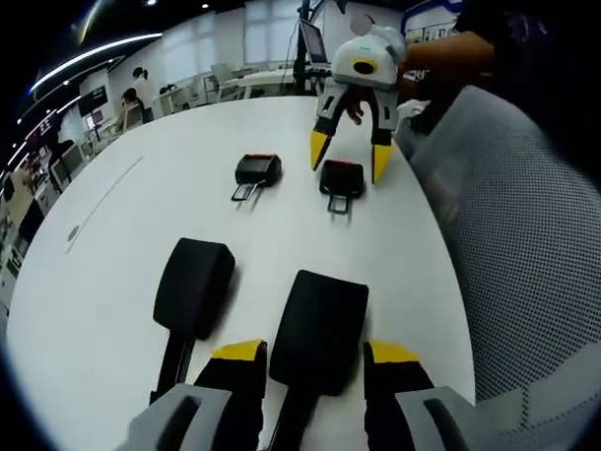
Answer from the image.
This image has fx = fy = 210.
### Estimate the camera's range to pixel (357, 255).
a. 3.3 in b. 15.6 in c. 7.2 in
c. 7.2 in

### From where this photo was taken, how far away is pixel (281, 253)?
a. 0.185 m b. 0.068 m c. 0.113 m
a. 0.185 m

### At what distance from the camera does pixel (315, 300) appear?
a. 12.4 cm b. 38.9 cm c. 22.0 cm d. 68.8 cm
a. 12.4 cm

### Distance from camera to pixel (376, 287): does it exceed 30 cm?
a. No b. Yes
a. No

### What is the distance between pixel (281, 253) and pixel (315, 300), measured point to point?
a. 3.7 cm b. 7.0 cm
b. 7.0 cm

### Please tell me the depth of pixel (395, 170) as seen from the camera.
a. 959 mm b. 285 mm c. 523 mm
b. 285 mm

